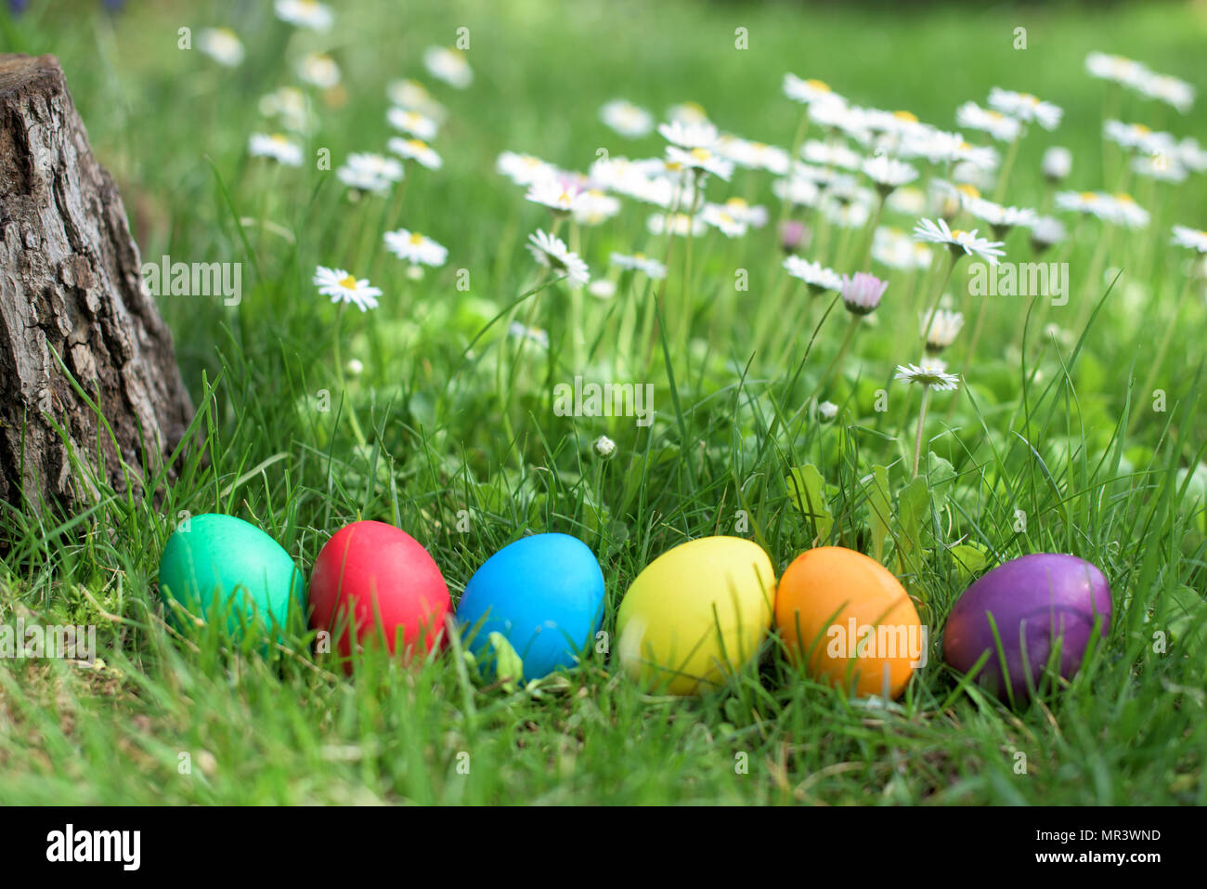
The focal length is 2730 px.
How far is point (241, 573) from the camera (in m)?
0.90
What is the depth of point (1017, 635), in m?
0.89
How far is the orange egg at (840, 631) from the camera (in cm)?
88.9
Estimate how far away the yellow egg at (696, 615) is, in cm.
89.2
